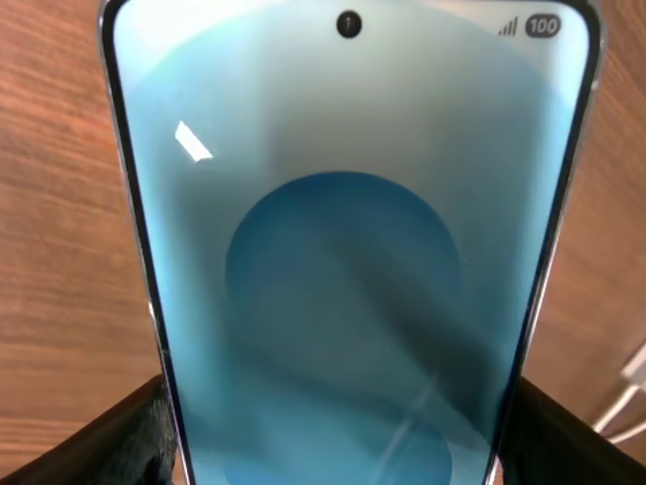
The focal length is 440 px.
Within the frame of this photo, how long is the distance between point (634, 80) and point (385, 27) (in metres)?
0.249

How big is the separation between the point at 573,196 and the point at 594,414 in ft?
1.102

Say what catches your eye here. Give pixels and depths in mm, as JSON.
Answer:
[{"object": "phone", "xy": [350, 256], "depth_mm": 75}]

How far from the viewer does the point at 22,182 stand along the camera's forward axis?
148 millimetres

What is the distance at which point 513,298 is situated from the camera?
0.076 meters

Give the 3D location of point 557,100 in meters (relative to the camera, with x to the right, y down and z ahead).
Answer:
(0.035, -0.021, 0.063)

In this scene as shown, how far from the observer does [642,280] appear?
1.181 feet

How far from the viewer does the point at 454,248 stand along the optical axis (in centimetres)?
7.3

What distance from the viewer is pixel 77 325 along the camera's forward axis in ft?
0.592

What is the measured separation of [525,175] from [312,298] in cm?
4.1

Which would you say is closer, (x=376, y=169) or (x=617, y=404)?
(x=376, y=169)

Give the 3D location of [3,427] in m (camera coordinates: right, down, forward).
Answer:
(-0.136, 0.079, 0.191)

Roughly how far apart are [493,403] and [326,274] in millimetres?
43

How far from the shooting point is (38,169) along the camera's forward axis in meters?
0.147

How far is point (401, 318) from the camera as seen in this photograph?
0.079m

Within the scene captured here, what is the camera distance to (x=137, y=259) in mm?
177

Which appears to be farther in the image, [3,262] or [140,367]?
[140,367]

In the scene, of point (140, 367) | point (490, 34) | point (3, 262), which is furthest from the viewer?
point (140, 367)
